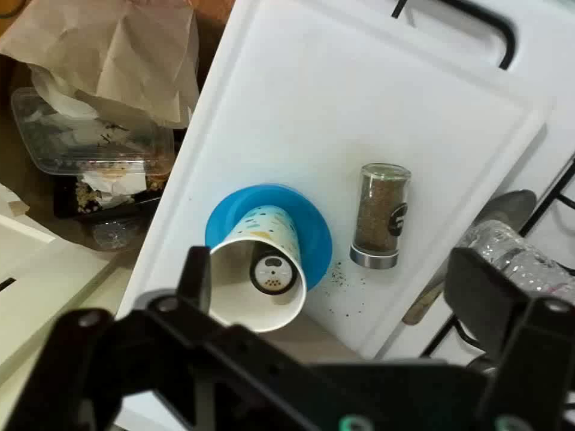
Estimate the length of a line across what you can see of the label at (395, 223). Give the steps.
Physical size ≈ 2.9 cm
Edges: (393, 235), (400, 204)
Apparent size = √((400 − 393)² + (235 − 204)²) = 32 px
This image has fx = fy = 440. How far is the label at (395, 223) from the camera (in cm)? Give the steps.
Distance = focal length × physical size ÷ apparent size = 440 × 2.9 ÷ 32 = 39.9 cm
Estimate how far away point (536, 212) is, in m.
0.45
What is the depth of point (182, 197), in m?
0.46
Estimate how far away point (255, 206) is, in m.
0.42
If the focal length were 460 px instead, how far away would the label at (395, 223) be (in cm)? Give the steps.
Distance = focal length × physical size ÷ apparent size = 460 × 2.9 ÷ 32 = 41.7 cm
